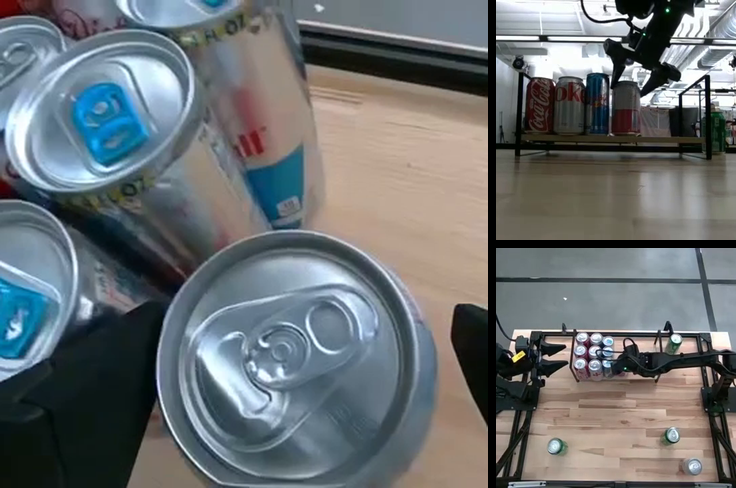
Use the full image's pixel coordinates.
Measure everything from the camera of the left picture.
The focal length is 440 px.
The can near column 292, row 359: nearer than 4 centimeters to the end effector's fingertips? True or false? true
